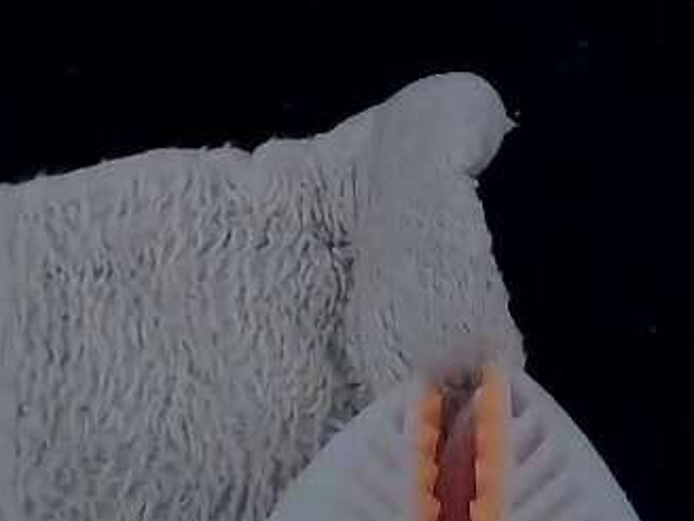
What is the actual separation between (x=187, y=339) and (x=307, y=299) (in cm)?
1.4

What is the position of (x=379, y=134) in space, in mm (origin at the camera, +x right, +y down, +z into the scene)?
(4, -14, 130)

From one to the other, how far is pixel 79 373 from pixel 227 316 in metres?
0.02

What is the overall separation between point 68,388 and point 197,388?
0.01m

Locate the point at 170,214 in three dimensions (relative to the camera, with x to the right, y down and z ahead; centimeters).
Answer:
(-2.0, -0.5, 13.3)

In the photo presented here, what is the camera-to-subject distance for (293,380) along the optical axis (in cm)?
12.7

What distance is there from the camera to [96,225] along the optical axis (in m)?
0.13

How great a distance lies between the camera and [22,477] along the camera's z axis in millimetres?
126

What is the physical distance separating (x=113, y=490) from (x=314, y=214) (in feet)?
0.13

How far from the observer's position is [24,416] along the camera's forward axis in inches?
5.05

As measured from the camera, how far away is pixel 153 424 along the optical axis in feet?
0.41

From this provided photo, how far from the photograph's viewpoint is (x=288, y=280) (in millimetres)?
129

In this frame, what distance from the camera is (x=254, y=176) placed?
0.13m

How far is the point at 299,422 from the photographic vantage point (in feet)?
0.41

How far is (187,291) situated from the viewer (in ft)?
0.43

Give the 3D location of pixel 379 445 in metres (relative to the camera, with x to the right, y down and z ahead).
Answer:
(0.003, 0.019, 0.117)
